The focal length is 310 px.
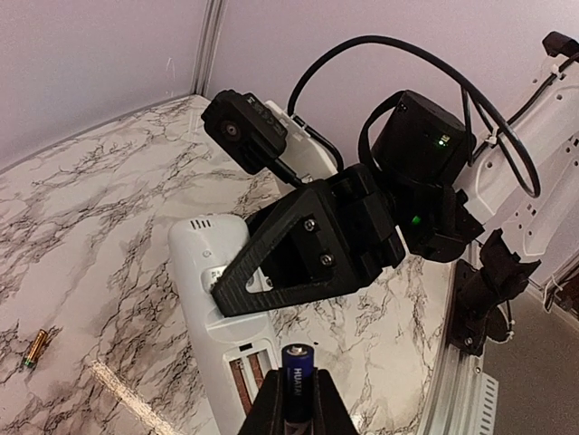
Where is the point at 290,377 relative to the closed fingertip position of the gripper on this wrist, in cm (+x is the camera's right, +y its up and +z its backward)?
(-0.2, 0.7, 0.8)

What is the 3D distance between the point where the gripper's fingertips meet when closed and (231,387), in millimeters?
56

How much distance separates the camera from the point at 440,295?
0.450 m

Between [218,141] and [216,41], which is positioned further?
[216,41]

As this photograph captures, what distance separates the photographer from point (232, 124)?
0.176 m

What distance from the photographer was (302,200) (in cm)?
16.2

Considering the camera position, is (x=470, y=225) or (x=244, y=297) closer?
(x=244, y=297)

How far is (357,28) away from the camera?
20.13 inches

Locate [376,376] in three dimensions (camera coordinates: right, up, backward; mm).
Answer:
(96, -179, -320)

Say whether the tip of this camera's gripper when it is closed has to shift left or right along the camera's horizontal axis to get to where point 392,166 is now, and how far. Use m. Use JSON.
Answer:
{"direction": "right", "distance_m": 0.071}

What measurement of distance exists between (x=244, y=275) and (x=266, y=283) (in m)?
0.021

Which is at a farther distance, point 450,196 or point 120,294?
point 120,294

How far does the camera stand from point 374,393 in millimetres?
303

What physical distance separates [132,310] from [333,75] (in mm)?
559

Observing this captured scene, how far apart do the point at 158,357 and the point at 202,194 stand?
0.259 metres

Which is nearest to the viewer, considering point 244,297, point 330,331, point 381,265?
point 244,297

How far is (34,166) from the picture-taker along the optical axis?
0.376 meters

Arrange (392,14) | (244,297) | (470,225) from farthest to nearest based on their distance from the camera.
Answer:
(392,14) > (470,225) > (244,297)

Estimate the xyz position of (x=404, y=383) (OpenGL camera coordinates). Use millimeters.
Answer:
(134, -194, -321)

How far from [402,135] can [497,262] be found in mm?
290

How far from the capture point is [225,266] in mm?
143

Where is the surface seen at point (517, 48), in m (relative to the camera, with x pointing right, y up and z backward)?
(0.397, 0.312, -0.382)

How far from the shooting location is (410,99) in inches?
7.77

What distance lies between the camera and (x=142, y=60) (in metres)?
0.539

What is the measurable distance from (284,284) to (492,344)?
0.418m

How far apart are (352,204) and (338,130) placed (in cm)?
51.5

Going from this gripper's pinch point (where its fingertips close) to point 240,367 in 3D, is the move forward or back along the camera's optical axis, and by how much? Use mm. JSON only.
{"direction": "forward", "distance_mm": 43}
